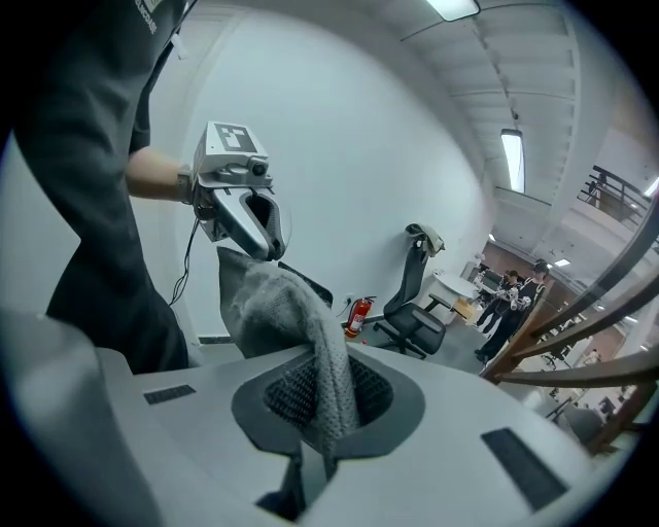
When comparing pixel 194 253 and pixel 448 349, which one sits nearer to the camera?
pixel 194 253

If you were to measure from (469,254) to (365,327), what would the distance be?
238.2cm

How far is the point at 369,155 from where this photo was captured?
2.871 feet

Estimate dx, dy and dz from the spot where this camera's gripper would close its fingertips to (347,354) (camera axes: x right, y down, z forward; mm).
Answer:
(16, 3, -17)

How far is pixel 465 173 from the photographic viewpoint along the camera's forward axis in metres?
1.363

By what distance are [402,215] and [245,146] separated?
129.5cm

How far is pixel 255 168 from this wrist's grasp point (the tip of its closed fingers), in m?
0.214

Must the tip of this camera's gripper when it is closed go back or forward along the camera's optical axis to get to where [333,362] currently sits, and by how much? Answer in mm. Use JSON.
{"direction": "back", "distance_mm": 23}

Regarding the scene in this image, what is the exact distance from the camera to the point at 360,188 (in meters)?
0.965

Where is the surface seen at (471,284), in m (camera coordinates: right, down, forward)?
(2.150, 0.297, 1.947)

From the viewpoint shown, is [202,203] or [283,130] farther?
[283,130]

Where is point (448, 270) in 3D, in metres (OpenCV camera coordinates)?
(1.798, 0.072, 2.103)

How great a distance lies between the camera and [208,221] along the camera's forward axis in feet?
0.564

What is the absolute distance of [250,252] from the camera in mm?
145

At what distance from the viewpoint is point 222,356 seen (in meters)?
0.935

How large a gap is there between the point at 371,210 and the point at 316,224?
422 millimetres

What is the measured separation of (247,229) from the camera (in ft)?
0.474

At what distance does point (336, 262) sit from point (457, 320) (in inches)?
111.67

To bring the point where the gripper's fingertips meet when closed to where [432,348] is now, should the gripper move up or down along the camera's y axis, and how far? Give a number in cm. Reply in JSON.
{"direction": "down", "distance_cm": 58.4}

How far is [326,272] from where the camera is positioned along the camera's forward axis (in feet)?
3.821

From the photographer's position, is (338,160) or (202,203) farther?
(338,160)

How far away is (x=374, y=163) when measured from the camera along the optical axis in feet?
2.994

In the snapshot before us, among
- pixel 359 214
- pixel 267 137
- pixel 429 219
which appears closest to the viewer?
pixel 267 137

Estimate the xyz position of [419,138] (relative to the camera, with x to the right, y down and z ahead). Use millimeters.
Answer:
(692, -1017, 941)

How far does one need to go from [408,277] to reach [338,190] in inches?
32.53

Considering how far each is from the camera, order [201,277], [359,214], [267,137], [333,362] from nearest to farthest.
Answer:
[333,362] → [267,137] → [201,277] → [359,214]

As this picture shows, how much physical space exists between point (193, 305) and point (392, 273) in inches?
66.13
